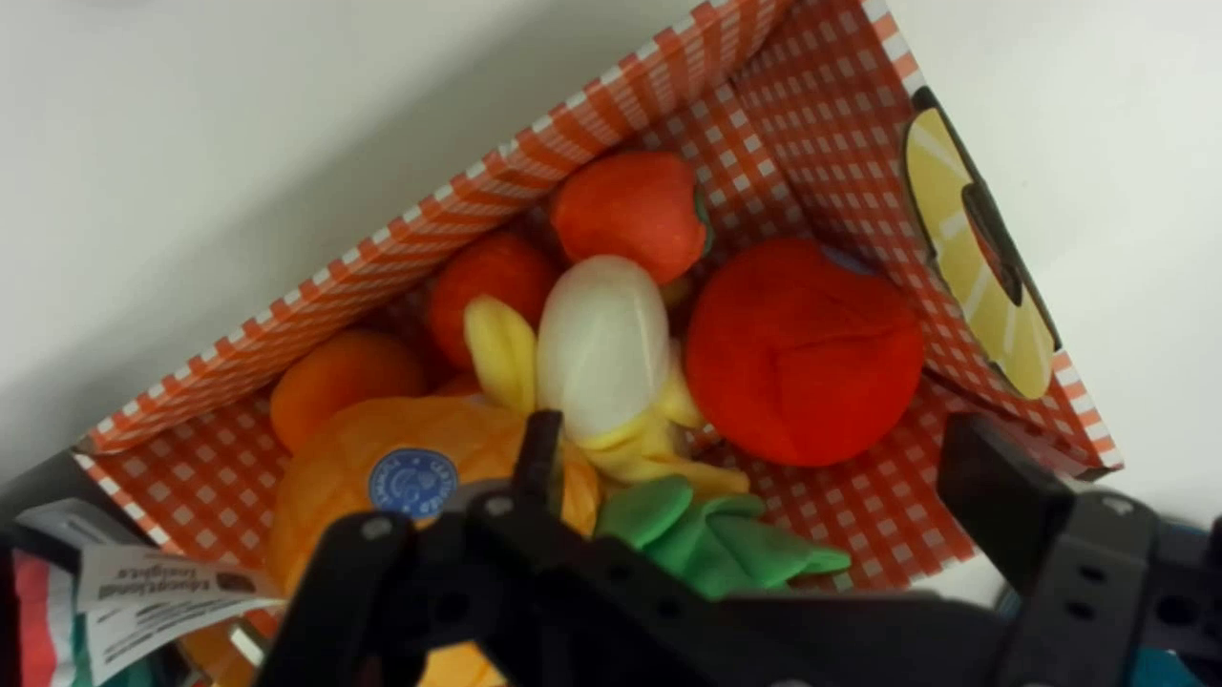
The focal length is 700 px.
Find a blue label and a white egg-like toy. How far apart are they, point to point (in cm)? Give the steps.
Blue label: pixel (413, 478), depth ~ 18.6 cm
White egg-like toy: pixel (604, 344), depth ~ 22.1 cm
Gap in the image plane ~ 6.2 cm
Depth gap = 22.1 - 18.6 = 3.5 cm
Total distance = sqrt(gap in the image plane**2 + depth gap**2) = sqrt(6.2**2 + 3.5**2) = 7.1 cm
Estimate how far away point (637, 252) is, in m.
0.24
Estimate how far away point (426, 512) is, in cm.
18.2
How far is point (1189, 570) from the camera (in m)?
0.11
